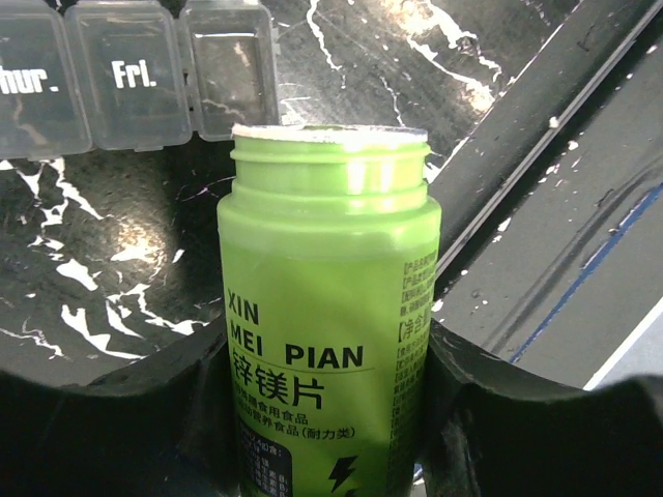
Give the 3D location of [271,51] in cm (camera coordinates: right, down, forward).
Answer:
(-2.1, -6.8, 13.6)

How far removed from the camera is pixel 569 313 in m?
0.218

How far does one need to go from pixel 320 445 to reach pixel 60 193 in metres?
0.123

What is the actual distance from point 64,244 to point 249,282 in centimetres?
10.4

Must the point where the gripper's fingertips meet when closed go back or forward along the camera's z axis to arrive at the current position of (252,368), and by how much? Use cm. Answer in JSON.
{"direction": "back", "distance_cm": 6.5}

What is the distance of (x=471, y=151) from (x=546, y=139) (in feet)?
0.132

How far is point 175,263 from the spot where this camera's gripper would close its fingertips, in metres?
0.061

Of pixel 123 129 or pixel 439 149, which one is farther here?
pixel 439 149

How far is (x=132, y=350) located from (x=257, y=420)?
9.7cm

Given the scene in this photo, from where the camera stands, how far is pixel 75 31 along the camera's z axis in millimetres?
109

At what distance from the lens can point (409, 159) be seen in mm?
76

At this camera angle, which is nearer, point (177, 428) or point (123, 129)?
point (177, 428)

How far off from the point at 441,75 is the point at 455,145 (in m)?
0.029

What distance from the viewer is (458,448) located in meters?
0.074

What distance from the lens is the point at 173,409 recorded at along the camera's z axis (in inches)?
2.64

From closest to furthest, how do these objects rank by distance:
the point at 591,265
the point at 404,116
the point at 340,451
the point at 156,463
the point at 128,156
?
the point at 156,463, the point at 340,451, the point at 128,156, the point at 404,116, the point at 591,265

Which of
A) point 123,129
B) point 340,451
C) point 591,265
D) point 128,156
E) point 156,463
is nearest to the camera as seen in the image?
point 156,463

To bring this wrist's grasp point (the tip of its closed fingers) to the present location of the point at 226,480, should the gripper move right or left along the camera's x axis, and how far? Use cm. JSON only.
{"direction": "left", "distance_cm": 2.5}

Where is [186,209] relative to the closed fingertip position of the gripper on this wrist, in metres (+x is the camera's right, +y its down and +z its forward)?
(-0.053, -0.035, 0.002)

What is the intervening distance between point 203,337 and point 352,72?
11.2cm

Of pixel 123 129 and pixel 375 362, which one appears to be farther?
pixel 123 129

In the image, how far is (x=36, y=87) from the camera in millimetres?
110

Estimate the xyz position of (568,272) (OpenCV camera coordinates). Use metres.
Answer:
(0.124, 0.011, 0.211)

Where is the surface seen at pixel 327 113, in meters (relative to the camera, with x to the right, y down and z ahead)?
(-0.002, -0.054, 0.156)

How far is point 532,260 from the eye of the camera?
0.202 meters

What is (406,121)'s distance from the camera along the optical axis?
0.165 metres

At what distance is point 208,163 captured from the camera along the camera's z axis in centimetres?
14.9
